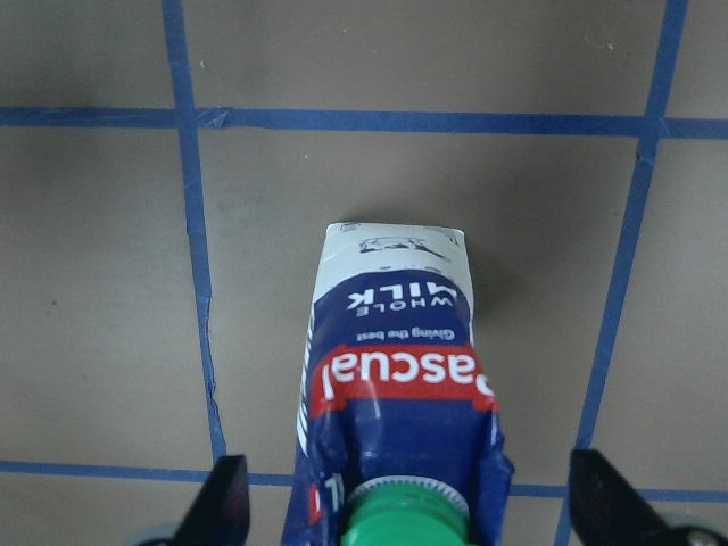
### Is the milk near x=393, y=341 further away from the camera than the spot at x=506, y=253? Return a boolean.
false

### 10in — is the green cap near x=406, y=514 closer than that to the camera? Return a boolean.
true

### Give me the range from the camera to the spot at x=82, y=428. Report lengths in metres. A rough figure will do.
0.35m

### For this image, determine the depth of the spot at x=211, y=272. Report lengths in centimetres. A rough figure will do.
31cm

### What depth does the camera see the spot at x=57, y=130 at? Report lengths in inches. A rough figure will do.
11in

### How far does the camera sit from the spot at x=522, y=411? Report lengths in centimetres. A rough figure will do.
33cm

